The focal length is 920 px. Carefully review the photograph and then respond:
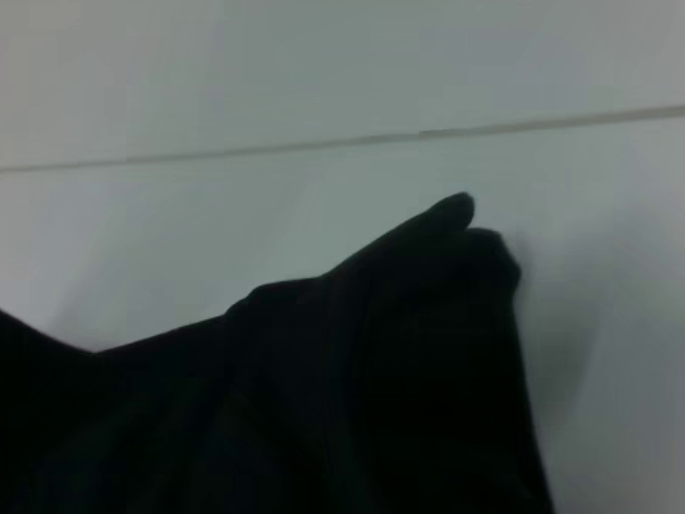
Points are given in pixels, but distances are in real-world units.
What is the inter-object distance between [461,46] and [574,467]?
226 millimetres

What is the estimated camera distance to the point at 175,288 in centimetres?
41.1

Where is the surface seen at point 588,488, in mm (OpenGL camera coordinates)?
(70, -66, -265)

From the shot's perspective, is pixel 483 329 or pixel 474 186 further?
pixel 474 186

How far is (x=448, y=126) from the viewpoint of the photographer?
1.302 feet

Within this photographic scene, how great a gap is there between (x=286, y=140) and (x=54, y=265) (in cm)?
13.7

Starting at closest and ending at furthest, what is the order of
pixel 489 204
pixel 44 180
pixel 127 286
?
pixel 489 204 < pixel 127 286 < pixel 44 180

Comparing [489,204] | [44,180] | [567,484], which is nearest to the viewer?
[567,484]

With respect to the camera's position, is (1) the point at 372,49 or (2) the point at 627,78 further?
(1) the point at 372,49

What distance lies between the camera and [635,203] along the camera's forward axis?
32.4 centimetres

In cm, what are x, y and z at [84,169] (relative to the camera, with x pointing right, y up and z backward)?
(-14.6, 5.0, -52.2)

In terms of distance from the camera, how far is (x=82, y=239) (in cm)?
47.4

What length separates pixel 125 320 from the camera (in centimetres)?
41.3

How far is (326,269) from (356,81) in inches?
4.76

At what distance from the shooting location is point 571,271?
317mm

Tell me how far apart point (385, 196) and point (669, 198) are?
0.115 meters

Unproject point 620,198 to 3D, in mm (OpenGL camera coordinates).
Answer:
(98, 21, -328)

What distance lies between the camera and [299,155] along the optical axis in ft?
1.425

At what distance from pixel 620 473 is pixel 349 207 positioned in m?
0.171

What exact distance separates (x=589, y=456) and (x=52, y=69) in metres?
0.489

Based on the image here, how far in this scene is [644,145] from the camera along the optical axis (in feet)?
1.113

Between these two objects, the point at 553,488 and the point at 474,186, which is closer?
the point at 553,488

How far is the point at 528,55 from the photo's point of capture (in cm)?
40.4
